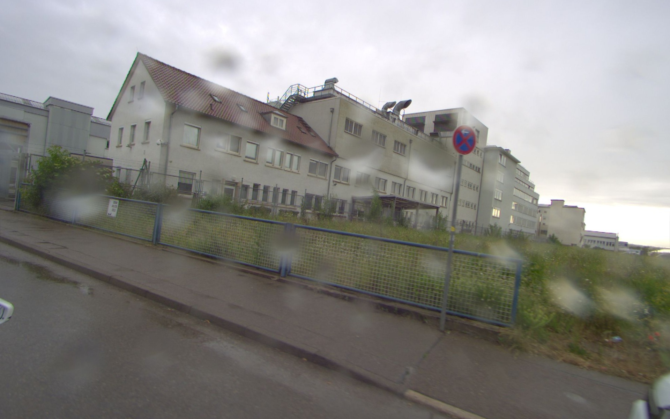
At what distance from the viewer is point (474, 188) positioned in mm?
62640

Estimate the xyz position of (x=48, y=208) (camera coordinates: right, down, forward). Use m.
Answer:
(-10.03, -0.34, 11.98)

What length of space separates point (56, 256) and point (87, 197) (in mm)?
6796

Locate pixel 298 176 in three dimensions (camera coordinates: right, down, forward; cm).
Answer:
(-343, -362, 3081)

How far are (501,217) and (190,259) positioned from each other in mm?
69363

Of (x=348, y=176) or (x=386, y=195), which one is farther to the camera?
(x=348, y=176)

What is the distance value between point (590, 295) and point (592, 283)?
1.88 metres

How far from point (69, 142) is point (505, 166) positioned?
78357mm

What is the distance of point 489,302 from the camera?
529cm

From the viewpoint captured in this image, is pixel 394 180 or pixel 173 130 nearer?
pixel 173 130

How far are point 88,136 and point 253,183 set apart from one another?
51.0 metres

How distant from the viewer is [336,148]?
34.0 meters

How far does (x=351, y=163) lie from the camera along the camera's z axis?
36.1 metres

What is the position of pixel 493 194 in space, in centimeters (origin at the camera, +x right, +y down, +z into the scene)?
(2883, -425, 6312)

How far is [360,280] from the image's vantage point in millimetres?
6855

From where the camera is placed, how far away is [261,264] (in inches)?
295

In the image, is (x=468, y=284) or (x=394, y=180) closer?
(x=468, y=284)

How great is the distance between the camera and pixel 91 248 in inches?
315

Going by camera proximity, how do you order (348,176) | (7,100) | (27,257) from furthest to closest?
(7,100), (348,176), (27,257)

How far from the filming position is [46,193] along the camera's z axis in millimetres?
12280

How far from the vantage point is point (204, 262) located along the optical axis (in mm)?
7808

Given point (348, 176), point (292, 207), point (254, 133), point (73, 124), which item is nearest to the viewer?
point (254, 133)

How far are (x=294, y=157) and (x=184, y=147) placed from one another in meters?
9.69
